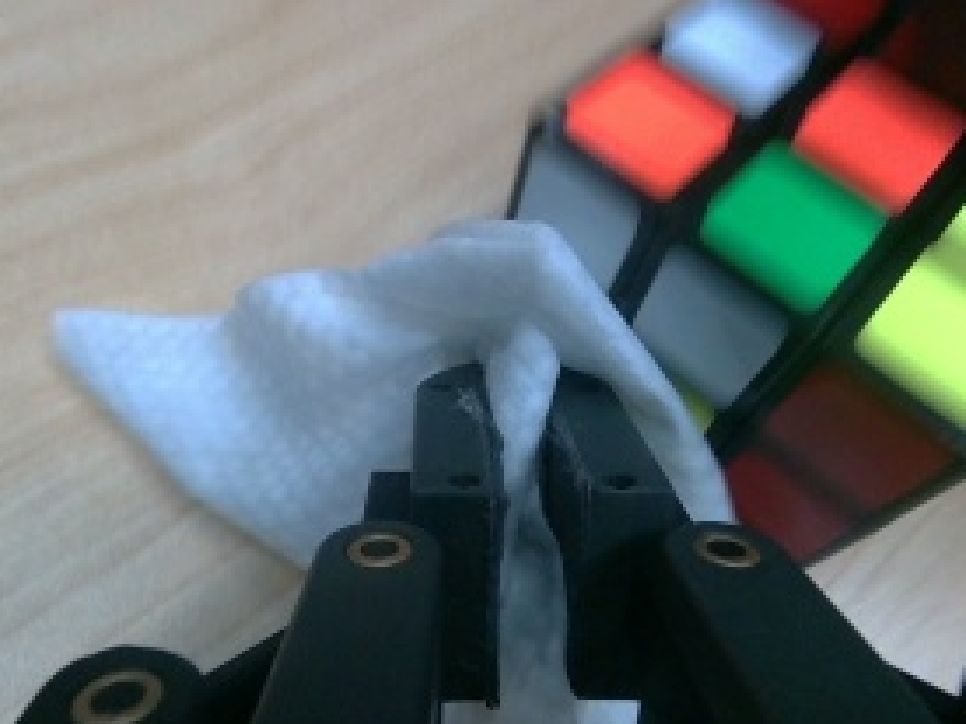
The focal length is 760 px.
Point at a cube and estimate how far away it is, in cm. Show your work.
Location: (813, 250)
Opposite edges: (730, 182), (848, 270)
Apparent span = √((848 − 730)² + (270 − 182)²) = 147 px
Real span ≈ 1.5 cm
Depth = focal length × real span / apparent span = 760 × 1.5 / 147 = 7.8 cm
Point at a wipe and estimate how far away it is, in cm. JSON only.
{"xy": [397, 379], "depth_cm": 9.7}
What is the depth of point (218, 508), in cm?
10.9
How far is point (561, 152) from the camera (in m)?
0.08
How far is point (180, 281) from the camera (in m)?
0.13
